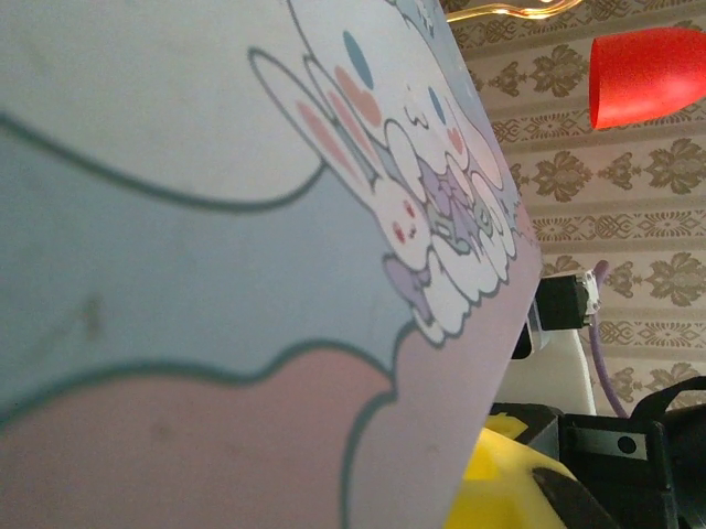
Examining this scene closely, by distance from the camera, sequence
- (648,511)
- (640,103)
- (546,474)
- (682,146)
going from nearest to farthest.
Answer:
(546,474) < (648,511) < (640,103) < (682,146)

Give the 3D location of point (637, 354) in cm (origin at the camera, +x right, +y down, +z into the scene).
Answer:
(36.7, 11.7, 55.7)

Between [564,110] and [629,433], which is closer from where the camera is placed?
[629,433]

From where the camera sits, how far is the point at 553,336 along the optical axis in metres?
0.187

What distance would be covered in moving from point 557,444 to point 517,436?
2.3 centimetres

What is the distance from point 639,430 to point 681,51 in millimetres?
366

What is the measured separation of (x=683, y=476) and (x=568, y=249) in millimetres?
431

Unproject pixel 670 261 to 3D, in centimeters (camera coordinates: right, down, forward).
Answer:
(39.5, -0.4, 53.6)

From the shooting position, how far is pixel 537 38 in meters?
0.579

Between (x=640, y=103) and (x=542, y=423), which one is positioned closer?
(x=542, y=423)

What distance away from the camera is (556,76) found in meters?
0.572

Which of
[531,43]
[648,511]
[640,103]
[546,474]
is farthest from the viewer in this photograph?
[531,43]

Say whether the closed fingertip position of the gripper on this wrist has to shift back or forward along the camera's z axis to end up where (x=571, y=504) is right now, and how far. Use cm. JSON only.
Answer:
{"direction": "back", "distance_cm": 3.8}

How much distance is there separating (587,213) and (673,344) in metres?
0.197

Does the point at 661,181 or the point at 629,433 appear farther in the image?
the point at 661,181

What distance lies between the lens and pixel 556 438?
0.149m

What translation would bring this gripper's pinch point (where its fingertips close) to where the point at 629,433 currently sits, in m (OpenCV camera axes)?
(0.100, 0.029, 0.065)

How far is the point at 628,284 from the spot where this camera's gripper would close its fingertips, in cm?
58.0

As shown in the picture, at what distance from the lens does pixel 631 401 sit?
564 mm

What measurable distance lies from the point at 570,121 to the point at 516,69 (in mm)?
105

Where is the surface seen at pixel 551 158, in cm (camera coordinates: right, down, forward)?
(26.4, -14.6, 58.1)

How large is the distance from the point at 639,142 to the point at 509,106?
17.0 cm

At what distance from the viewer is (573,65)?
0.564m

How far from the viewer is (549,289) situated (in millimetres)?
181

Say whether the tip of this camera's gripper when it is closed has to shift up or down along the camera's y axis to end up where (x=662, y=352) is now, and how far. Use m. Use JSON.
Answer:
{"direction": "down", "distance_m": 0.077}

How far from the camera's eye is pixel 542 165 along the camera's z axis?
586 millimetres

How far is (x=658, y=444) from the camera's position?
0.503ft
